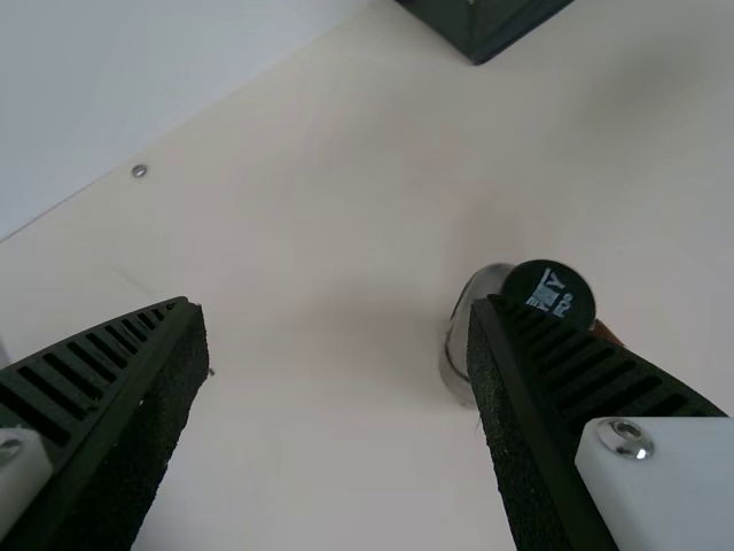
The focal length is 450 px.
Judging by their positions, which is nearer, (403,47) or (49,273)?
(49,273)

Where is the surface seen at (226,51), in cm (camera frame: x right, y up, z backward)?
(-12.8, 19.7, -40.3)

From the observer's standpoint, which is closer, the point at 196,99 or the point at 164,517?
the point at 164,517

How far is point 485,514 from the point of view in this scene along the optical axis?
0.299m

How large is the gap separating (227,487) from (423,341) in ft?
0.579

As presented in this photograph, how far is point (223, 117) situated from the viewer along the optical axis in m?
0.430

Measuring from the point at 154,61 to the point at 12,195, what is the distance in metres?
0.167

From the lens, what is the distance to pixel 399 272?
0.363 metres

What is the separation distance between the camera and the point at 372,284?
0.362 metres

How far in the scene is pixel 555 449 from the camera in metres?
0.071

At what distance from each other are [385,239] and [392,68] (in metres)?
0.182

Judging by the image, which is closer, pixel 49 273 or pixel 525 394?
pixel 525 394

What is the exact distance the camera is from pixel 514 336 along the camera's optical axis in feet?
0.333

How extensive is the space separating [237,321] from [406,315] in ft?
0.443

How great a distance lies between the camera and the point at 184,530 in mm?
309

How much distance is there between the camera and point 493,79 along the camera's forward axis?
42.1 centimetres

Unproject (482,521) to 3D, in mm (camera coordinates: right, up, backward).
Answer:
(77, -170, -298)
